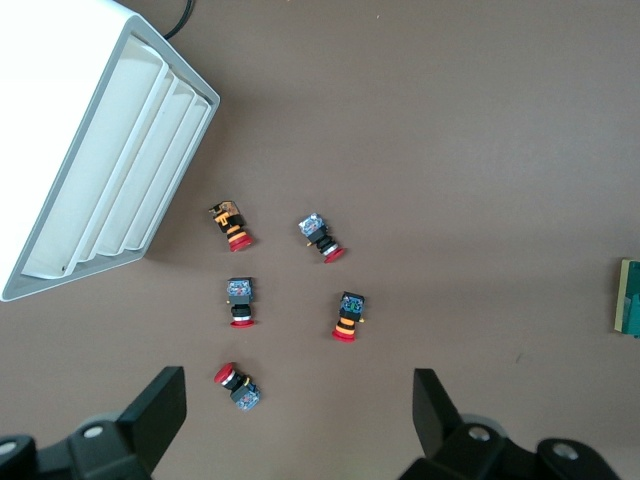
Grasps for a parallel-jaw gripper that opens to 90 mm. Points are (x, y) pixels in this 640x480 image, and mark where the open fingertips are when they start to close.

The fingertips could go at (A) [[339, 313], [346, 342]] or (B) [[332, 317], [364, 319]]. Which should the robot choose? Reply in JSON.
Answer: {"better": "B", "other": "finger_hits_object"}

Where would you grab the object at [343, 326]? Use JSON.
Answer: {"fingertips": [[331, 310], [366, 319]]}

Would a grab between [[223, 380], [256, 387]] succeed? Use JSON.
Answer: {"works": false, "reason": "too_narrow"}

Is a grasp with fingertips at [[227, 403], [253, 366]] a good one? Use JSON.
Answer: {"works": true}

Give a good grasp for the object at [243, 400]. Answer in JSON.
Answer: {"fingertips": [[227, 394], [252, 373]]}

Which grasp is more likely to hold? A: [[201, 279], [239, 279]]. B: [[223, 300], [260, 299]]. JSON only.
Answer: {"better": "B", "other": "finger_hits_object"}

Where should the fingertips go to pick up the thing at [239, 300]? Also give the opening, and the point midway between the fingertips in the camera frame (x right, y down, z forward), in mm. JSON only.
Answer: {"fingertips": [[225, 302], [258, 301]], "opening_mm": 54, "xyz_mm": [-131, 93, 627]}

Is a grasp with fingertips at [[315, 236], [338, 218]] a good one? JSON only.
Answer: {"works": false, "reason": "finger_hits_object"}

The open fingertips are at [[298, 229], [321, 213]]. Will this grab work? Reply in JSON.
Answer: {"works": true}

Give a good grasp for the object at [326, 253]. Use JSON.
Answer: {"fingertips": [[308, 247], [335, 228]]}

